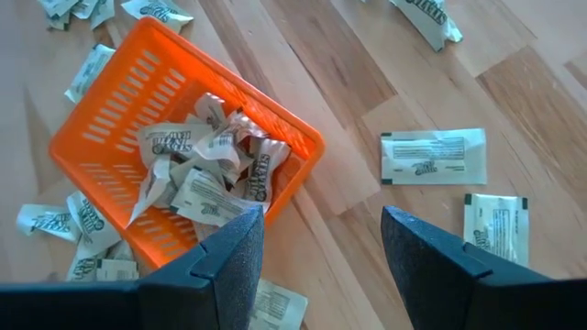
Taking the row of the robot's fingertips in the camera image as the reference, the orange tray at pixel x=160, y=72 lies above it.
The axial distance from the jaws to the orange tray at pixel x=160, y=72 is 13 cm.
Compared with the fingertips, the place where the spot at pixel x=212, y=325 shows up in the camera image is lower.
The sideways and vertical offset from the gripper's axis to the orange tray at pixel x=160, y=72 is 11 cm left and 4 cm up.
